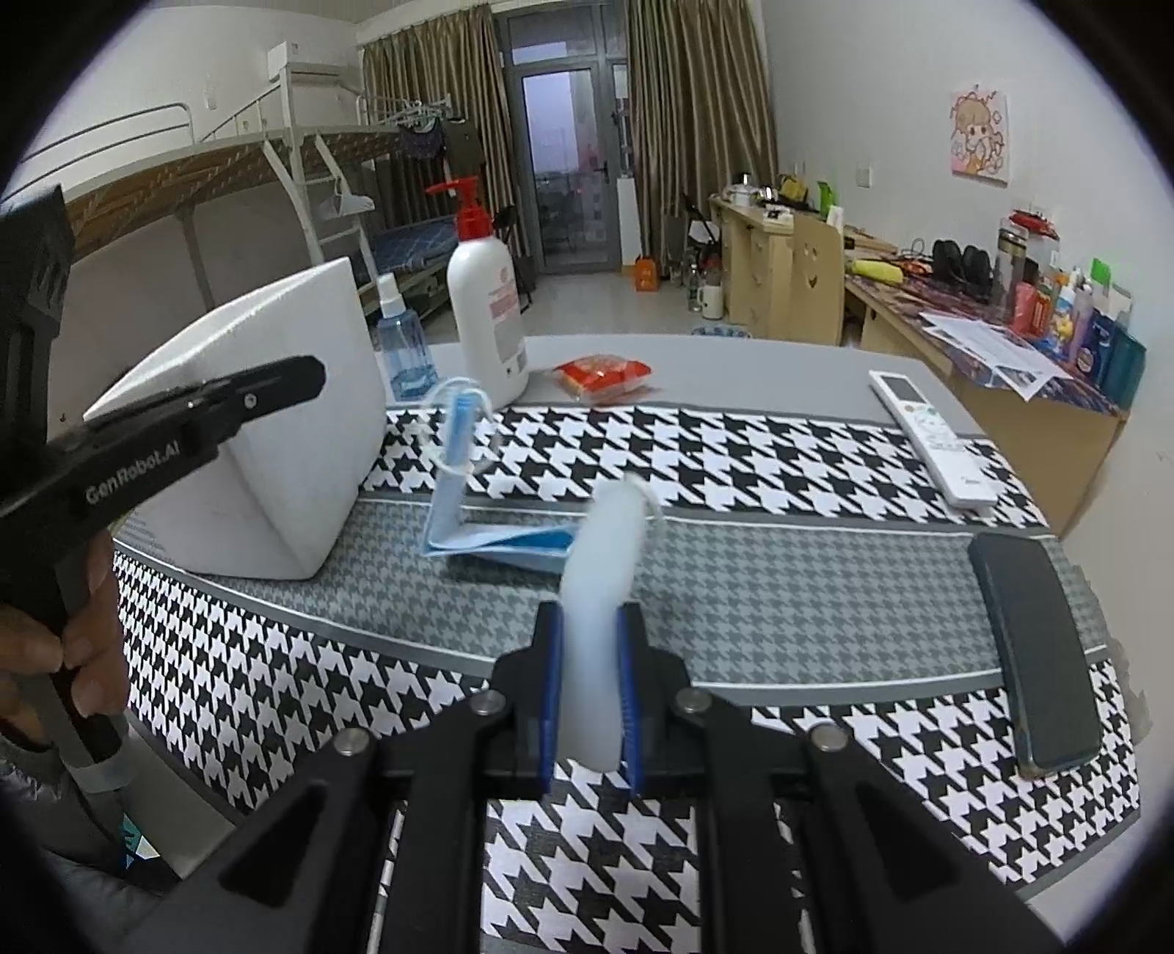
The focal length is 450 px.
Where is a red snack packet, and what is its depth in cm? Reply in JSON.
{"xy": [602, 374], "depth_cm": 36.1}
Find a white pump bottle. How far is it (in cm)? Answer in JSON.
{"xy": [487, 309], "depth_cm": 32.1}
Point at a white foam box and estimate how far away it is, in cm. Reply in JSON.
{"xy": [243, 456], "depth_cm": 17.9}
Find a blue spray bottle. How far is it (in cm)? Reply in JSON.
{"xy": [400, 344], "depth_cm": 38.3}
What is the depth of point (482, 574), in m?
0.244
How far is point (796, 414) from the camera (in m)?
0.341
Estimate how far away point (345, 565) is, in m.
0.255
